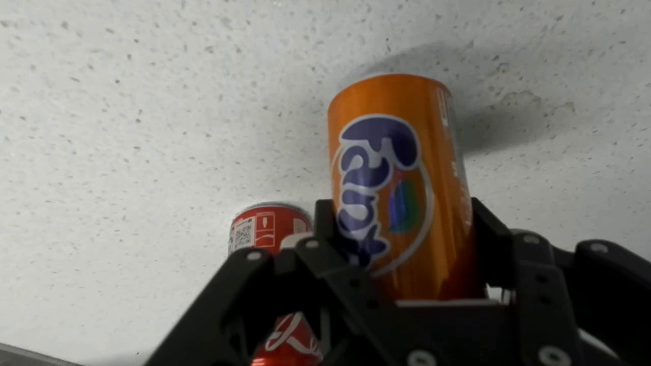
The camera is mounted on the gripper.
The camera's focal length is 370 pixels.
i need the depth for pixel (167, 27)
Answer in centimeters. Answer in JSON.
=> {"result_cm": 14.8}
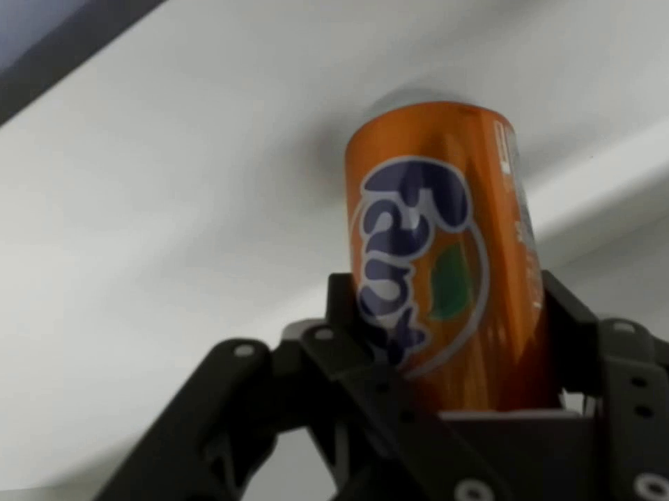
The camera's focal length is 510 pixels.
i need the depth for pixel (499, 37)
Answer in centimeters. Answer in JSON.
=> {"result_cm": 16.1}
